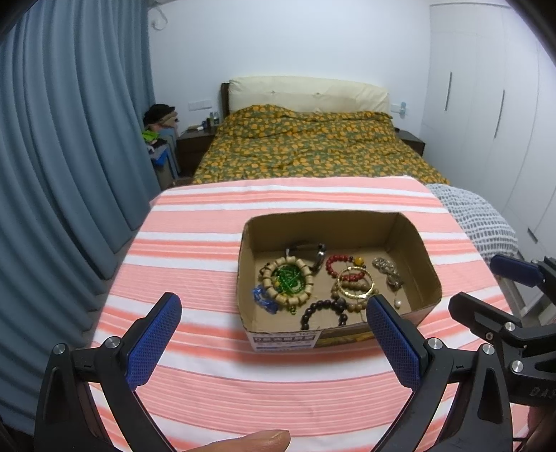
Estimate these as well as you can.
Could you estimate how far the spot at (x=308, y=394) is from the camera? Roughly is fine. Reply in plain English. 0.2 m or so.
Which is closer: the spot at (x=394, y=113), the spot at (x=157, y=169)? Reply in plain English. It's the spot at (x=157, y=169).
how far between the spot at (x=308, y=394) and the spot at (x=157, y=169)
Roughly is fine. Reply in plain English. Roughly 2.1 m.
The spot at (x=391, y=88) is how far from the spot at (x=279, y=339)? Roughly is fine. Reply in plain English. Looks like 2.7 m.
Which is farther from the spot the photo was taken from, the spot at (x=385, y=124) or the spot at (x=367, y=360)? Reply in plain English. It would be the spot at (x=385, y=124).
